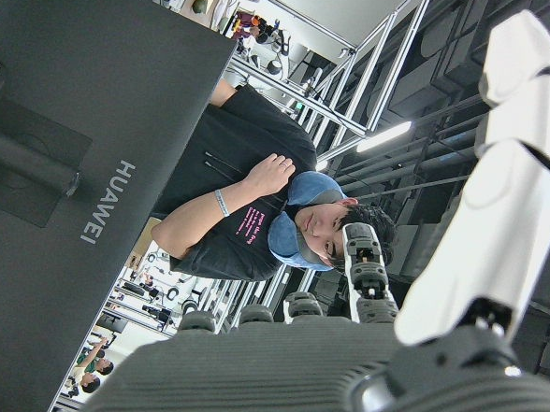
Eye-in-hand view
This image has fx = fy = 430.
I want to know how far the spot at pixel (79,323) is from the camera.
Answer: 0.500 m
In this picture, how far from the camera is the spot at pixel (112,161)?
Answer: 0.530 m
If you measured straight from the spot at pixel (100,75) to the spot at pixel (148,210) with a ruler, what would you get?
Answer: 0.180 m
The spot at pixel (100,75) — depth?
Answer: 0.543 m
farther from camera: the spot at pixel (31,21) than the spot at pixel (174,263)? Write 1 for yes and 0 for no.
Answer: 0
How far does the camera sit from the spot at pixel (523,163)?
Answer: 0.081 m
